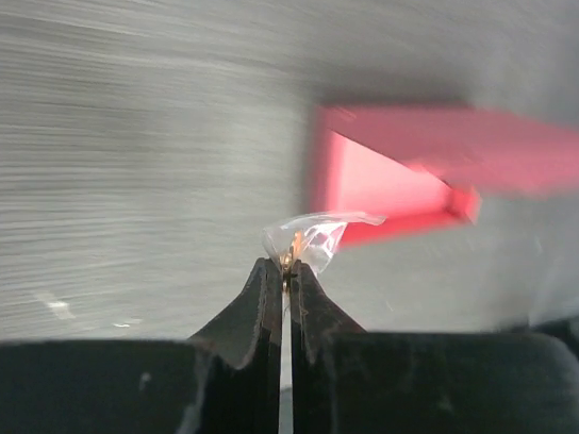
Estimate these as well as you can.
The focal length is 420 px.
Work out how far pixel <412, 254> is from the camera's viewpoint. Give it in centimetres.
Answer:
33 centimetres
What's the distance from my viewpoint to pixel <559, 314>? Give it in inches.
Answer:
21 inches
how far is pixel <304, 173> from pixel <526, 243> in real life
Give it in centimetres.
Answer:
29 centimetres
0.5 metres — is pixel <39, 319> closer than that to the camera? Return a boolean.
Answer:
true
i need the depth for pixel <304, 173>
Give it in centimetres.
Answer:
25 centimetres
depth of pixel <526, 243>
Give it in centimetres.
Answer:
42 centimetres
